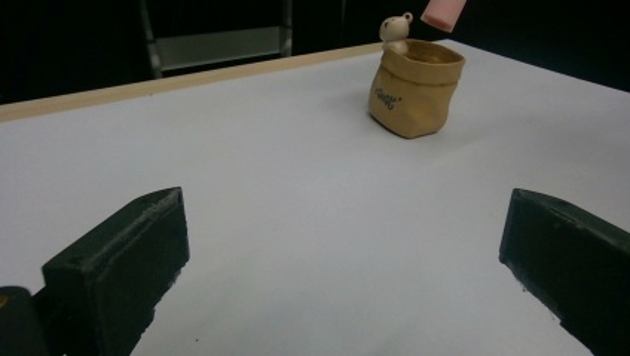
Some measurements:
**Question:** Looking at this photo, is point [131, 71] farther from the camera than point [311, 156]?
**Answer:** Yes.

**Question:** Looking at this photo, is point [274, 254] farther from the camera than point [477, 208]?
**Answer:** No.

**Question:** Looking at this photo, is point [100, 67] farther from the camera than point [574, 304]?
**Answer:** Yes.

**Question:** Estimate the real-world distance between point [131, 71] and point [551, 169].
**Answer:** ~1472 mm.

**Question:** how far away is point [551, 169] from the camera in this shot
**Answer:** ~305 mm.

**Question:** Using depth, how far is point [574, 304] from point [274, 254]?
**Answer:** ~161 mm.

